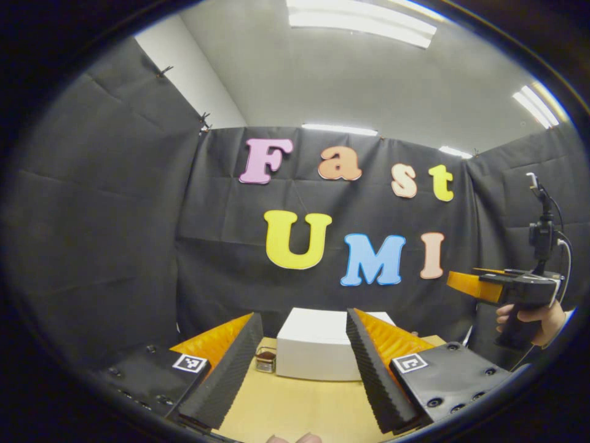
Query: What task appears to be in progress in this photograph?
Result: Hand-held grippers appear to be in use at a table that holds a white box, although the exact task is not clear.
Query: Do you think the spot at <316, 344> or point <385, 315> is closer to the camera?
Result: the spot at <316, 344>
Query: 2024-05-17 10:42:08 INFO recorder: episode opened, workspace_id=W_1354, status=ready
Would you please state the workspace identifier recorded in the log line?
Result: W_1354
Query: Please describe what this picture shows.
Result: A fisheye view shows a gripper's open jaws in front of a white box on a table, with a second hand-held device at the right and colourful letters reading "Fast UMI" on a black backdrop.
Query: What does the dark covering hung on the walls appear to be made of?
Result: It appears to be made of fabric.
